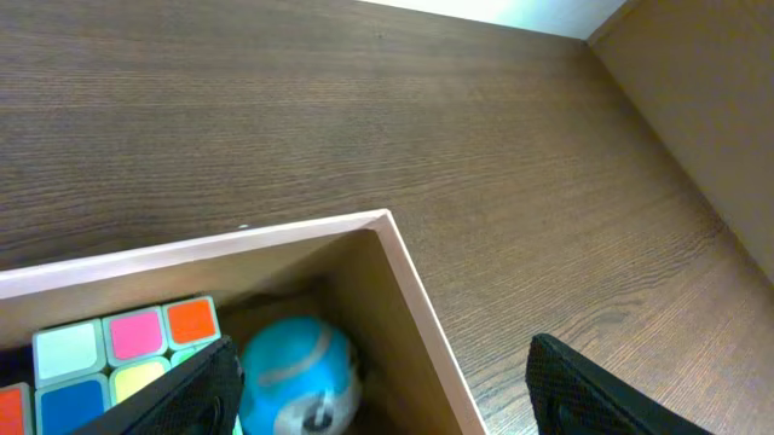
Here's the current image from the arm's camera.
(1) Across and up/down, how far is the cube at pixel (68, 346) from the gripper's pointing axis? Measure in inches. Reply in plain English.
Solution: Aligning the claw with the cube at pixel (68, 346) in the tool frame takes 4.3 in to the left and 1.0 in down.
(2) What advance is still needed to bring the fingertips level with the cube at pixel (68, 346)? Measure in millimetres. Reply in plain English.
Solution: In the gripper's forward direction, the gap from the tips to the cube at pixel (68, 346) measures 29 mm.
